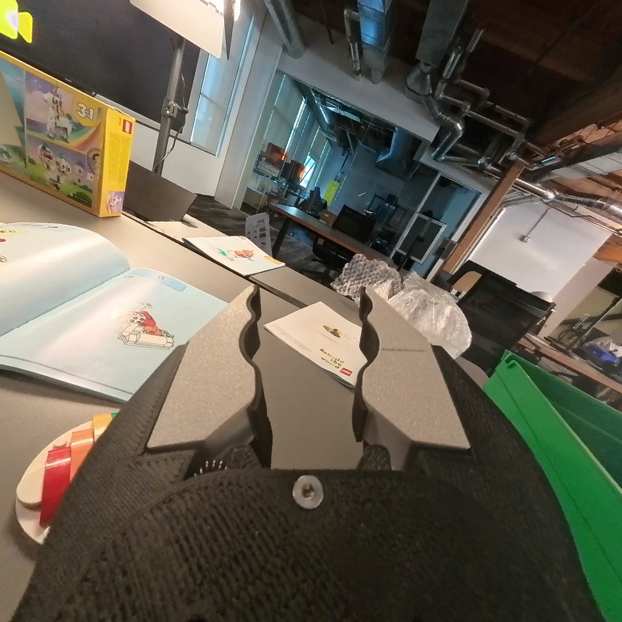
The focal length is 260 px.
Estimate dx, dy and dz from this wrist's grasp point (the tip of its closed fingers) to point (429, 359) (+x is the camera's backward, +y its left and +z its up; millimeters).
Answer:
(67, -39, -29)

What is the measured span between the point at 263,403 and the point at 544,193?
590.3 cm

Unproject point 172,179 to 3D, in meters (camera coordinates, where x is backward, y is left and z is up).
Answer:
(-4.018, 2.137, 2.027)

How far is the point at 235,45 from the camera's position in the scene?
3942mm

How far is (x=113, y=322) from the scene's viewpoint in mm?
211

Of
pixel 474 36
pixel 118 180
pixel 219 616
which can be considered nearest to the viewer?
pixel 219 616

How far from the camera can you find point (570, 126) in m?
3.140

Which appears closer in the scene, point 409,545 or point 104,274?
point 409,545

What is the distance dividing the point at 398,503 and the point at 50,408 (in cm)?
18.8

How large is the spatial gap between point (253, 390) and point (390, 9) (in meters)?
4.217

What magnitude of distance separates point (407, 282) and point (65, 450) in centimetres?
42.4

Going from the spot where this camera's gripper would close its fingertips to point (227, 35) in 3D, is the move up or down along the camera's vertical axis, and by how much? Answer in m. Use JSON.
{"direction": "up", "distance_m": 0.562}

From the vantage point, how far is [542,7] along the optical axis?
2601 mm

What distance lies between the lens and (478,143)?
174.22 inches

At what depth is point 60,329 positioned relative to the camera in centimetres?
18.5

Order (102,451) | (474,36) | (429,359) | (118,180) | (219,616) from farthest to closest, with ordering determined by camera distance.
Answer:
(474,36), (118,180), (429,359), (102,451), (219,616)

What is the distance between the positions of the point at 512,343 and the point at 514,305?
28.2 cm

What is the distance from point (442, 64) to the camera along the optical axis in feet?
10.750

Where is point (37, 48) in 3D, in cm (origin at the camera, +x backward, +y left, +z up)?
(-112.7, 118.0, 113.4)

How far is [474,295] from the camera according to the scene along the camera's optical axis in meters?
1.716

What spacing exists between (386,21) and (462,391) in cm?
419.3

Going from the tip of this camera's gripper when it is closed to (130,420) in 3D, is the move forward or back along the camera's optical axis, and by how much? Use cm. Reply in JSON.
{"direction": "back", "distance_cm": 8.6}

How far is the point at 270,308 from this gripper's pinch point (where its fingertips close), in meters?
0.223

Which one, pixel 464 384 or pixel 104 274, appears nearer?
pixel 464 384

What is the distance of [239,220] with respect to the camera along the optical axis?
4.567 meters

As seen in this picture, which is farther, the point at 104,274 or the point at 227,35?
the point at 227,35

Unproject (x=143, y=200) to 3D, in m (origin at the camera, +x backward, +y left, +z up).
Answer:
(-0.494, 0.318, 0.209)
